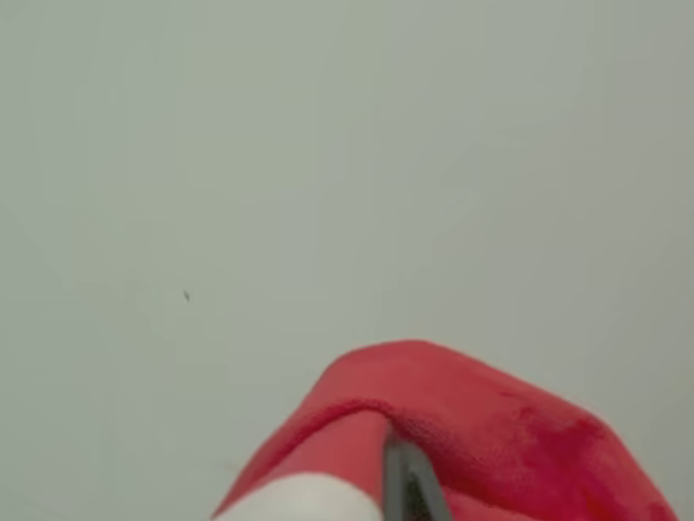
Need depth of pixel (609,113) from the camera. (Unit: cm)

72.7 cm

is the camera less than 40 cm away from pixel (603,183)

No

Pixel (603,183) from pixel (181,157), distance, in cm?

37.3 cm

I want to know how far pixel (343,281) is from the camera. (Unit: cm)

68.9 cm

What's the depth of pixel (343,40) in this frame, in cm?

68.8 cm

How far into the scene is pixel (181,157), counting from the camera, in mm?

666 mm

